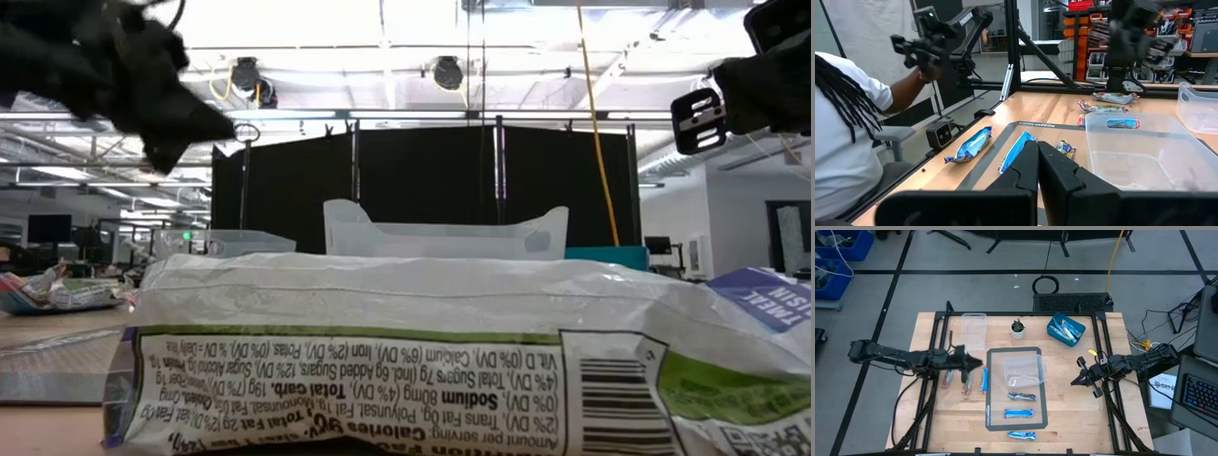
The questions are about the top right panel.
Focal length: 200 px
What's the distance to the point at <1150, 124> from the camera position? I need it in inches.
Roughly 14.0in from the viewpoint.

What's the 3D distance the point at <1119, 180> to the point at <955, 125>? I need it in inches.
That's roughly 14.4in.

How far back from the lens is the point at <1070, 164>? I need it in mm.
I'd estimate 75mm.

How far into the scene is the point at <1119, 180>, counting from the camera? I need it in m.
Somewhere near 0.319m.

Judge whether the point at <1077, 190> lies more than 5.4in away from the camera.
no

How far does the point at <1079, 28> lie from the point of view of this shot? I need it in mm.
Approximately 2749mm.

